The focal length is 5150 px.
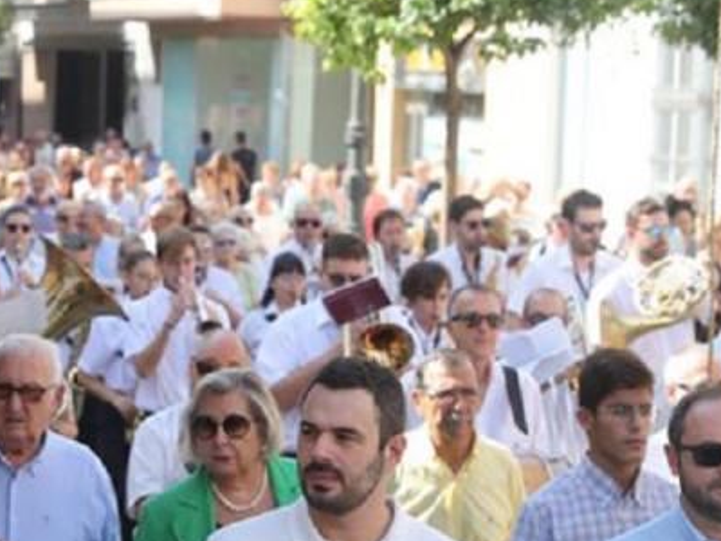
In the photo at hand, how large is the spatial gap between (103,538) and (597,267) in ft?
47.9

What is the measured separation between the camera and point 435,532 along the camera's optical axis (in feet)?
36.9

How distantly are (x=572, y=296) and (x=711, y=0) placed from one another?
47.7ft

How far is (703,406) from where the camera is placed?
12.0 meters

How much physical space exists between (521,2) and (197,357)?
99.1 ft

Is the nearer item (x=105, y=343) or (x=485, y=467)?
(x=485, y=467)

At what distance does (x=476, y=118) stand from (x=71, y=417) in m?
50.8

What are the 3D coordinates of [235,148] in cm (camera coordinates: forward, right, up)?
(7675, -187, 181)

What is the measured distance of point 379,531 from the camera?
1113 centimetres

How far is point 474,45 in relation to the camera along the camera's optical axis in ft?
182

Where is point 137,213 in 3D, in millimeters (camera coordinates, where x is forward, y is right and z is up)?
(48681, -2106, 538)

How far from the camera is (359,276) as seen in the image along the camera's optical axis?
23.7m

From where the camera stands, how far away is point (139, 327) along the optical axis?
24.7m

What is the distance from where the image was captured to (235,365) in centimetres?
1811

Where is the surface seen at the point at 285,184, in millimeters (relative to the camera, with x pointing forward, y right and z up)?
(56283, -818, 936)

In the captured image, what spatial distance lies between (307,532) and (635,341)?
1256cm

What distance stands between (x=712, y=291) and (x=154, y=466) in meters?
4.08

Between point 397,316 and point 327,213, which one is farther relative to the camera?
point 327,213

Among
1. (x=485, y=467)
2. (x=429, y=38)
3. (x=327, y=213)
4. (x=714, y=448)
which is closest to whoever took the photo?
(x=714, y=448)

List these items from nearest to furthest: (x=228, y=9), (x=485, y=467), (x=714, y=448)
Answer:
(x=714, y=448)
(x=485, y=467)
(x=228, y=9)

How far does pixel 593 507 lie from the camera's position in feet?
45.4

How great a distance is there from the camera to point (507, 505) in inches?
619
